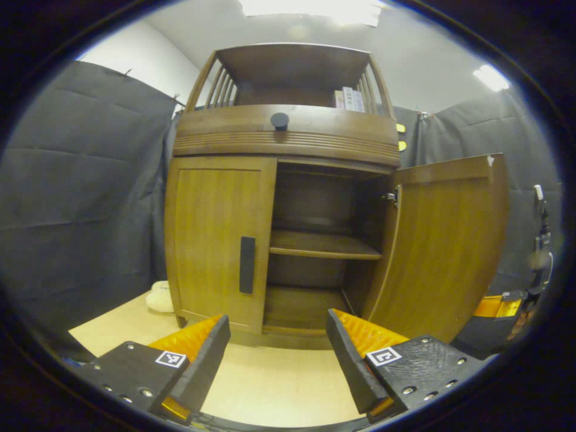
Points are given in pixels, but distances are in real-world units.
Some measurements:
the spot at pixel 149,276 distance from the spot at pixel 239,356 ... 41.2 inches
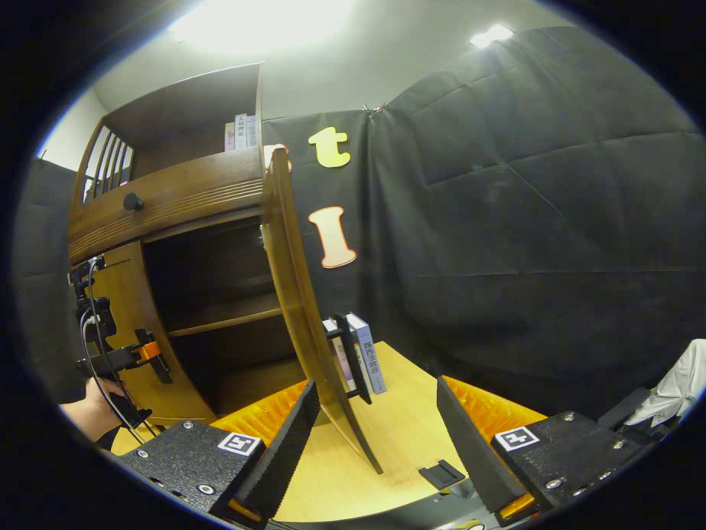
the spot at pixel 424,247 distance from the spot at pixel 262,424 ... 35.3 inches
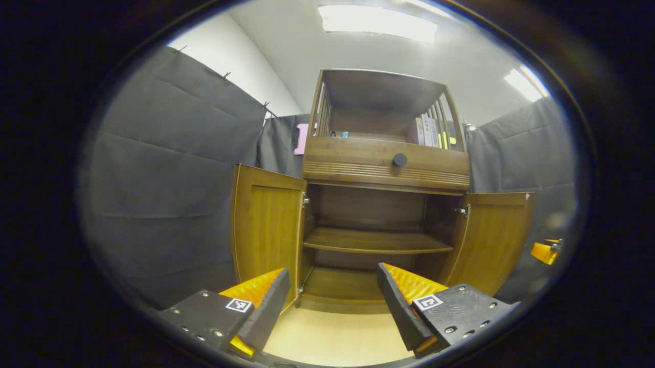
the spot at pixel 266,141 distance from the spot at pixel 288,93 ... 51.3 inches
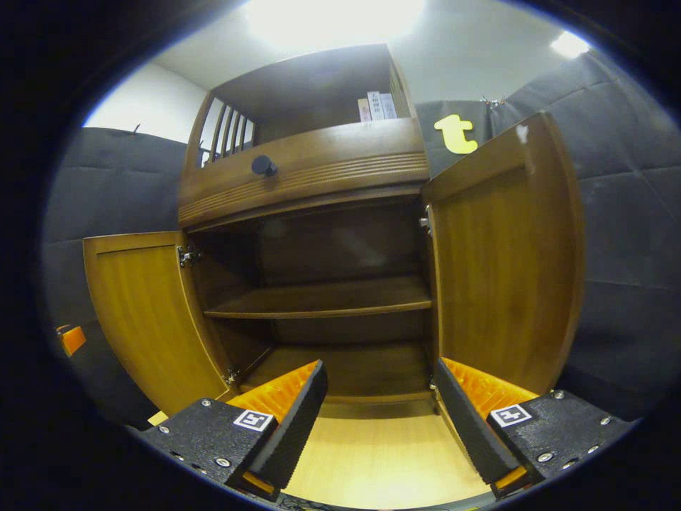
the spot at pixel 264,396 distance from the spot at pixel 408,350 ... 27.4 inches
